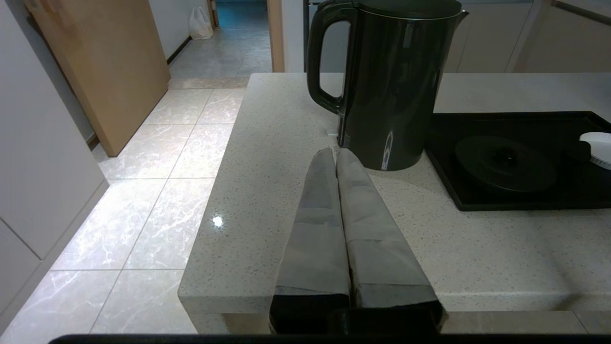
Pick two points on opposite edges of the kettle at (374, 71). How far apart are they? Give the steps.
True size ≈ 18.6 cm
Endpoints: (307, 49), (437, 92)
Size in pixels = √((437 − 307)² + (92 − 49)²) = 137 px
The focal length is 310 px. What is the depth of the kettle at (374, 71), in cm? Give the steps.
Distance from the camera = focal length × true size ÷ size in pixels = 310 × 18.6 ÷ 137 = 42.1 cm
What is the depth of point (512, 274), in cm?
34.2
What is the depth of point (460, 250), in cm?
36.8
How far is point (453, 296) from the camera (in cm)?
32.6
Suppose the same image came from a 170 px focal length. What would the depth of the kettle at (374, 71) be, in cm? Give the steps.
Distance from the camera = focal length × true size ÷ size in pixels = 170 × 18.6 ÷ 137 = 23.1 cm
